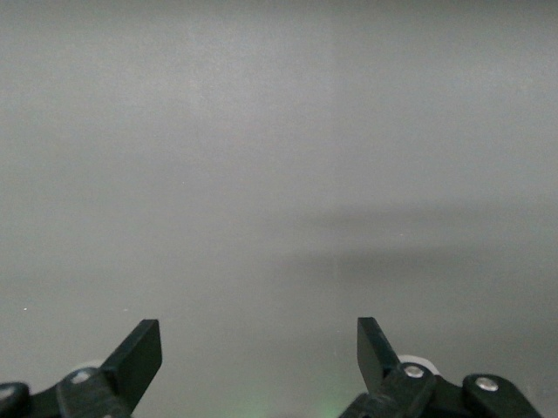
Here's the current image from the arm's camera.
please estimate depth for pixel 507,365
[centimetres]
61
Let me check the distance from pixel 444,77 to pixel 220,95. [centimetres]
34
Which is nearer to the camera, would you say: pixel 479,63 or pixel 194,307?
pixel 479,63
How far into the scene is pixel 319,157, counting from the camera? [centimetres]
54
Estimate how far from the lens pixel 220,95 is. [centimetres]
52
Estimate the camera's range to pixel 444,77. [centimetres]
50
how far away is pixel 415,208 from the camera in this shot
[centimetres]
55
